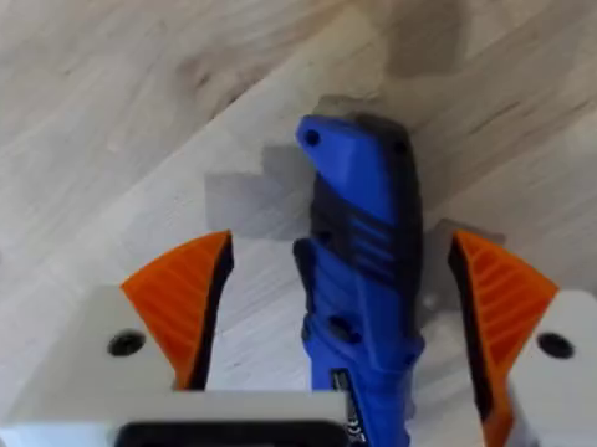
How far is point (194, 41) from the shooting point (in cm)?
19.9

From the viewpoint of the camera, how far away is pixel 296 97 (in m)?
0.200

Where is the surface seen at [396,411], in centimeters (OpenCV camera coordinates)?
(4.4, 8.5, 20.4)

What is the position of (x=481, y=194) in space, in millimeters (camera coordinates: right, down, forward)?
(84, -13, 203)

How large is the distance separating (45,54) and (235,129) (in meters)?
0.093

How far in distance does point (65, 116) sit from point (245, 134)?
0.090m

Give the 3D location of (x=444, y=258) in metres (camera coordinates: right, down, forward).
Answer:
(0.072, 0.017, 0.220)

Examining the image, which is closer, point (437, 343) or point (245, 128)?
point (245, 128)

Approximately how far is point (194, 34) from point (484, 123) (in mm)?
130

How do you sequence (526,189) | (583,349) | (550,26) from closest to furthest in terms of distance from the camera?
(583,349), (550,26), (526,189)

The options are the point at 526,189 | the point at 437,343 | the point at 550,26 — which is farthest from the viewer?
the point at 437,343

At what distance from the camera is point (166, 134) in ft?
0.723

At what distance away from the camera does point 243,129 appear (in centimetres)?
21.2

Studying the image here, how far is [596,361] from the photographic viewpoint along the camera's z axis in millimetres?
102

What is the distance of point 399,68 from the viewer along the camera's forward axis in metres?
0.187

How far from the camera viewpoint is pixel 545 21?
0.553 ft

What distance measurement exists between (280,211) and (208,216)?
3.8 cm

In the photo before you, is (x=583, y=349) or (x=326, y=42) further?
(x=326, y=42)

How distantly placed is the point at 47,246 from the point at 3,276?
4.2cm

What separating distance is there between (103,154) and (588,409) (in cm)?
22.3

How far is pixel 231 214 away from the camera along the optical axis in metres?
0.233

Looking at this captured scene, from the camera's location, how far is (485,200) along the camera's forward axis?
20.3cm

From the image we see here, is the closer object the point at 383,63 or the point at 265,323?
the point at 383,63
